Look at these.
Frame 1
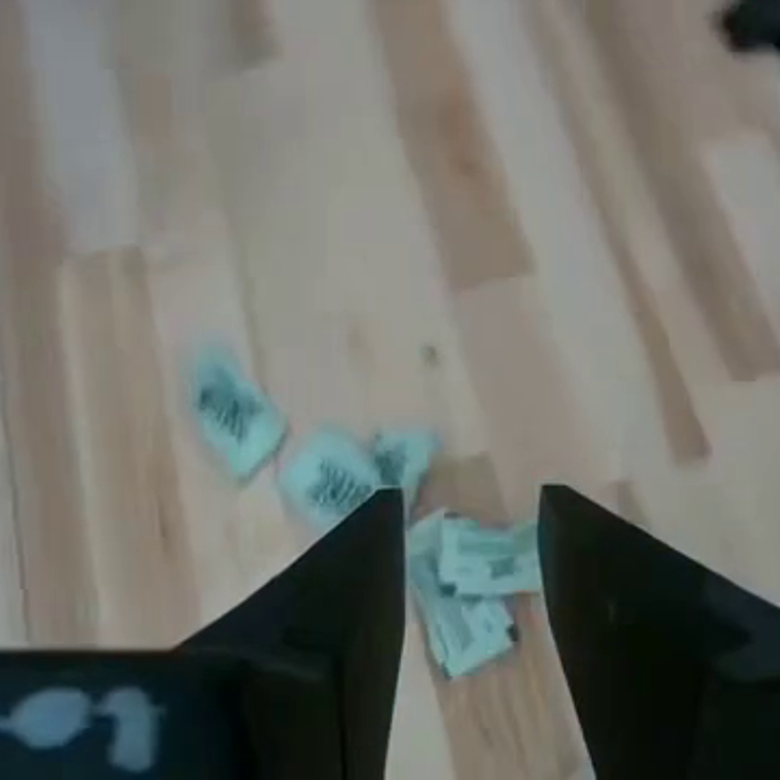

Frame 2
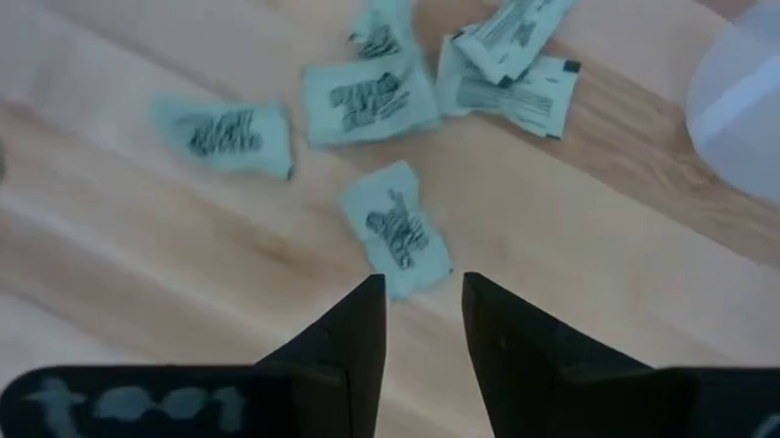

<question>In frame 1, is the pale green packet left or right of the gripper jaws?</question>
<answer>left</answer>
